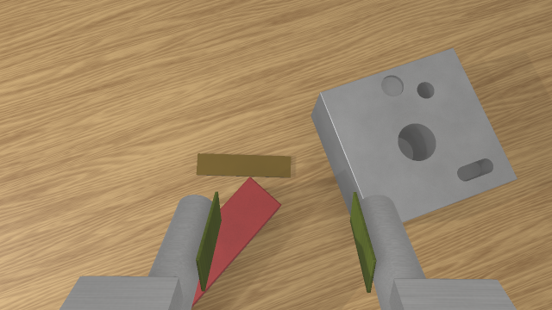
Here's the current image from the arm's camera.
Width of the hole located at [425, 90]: 1.5 centimeters
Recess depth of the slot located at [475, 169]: 1.8 centimeters
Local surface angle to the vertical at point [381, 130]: 90°
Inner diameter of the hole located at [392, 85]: 2.0 centimeters
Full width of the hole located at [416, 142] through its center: 3.3 centimeters
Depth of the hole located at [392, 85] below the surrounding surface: 0.4 centimeters
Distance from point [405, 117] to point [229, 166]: 17.2 centimeters
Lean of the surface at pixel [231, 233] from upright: 90°
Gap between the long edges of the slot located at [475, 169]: 1.3 centimeters
